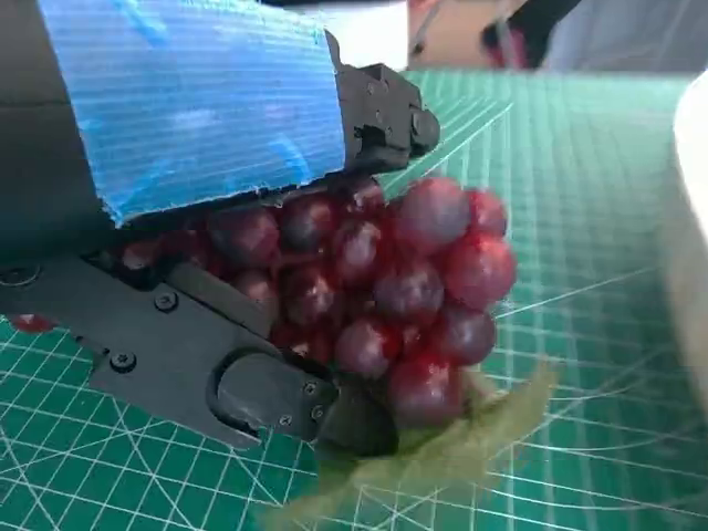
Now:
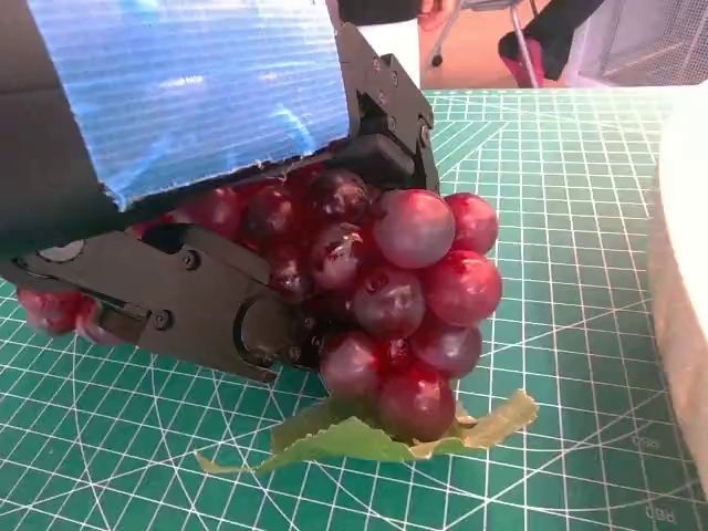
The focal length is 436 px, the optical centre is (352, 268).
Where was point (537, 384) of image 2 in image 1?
[554, 342]
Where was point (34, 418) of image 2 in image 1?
[63, 376]
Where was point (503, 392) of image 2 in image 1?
[524, 349]
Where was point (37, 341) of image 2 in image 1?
hidden
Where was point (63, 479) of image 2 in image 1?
[100, 431]
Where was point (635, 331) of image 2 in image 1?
[641, 295]
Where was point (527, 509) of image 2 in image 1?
[550, 450]
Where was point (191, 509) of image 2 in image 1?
[232, 456]
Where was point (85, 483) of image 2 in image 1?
[123, 435]
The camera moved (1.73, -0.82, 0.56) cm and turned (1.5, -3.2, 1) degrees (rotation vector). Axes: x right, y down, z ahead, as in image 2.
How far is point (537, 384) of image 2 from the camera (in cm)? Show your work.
Same point in image 1: (554, 342)
Lens distortion: small
Corrected for the turn = (554, 342) rotated by (-1.5, 3.2, -1) degrees = (587, 352)
Disparity in x = 587 − 537 = 50 px
Pixels from centre = 587 − 352 = 235 px
Depth = (focal length × move right − pixels from centre × move ahead) ÷ disparity = (436 × 1.73 − 235 × 0.56) ÷ 50 = (754.28 − 131.6) ÷ 50 = 622.68 ÷ 50 = 12.5 cm
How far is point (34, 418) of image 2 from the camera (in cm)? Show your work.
Same point in image 1: (63, 376)
Lens distortion: small
Corrected for the turn = (63, 376) rotated by (-1.5, 3.2, -1) degrees = (97, 389)
Disparity in x = 97 − 34 = 63 px
Pixels from centre = 97 − 352 = -255 px
Depth = (focal length × move right − pixels from centre × move ahead) ÷ disparity = (436 × 1.73 − (-255) × 0.56) ÷ 63 = (754.28 − (-142.8)) ÷ 63 = 897.08 ÷ 63 = 14.2 cm
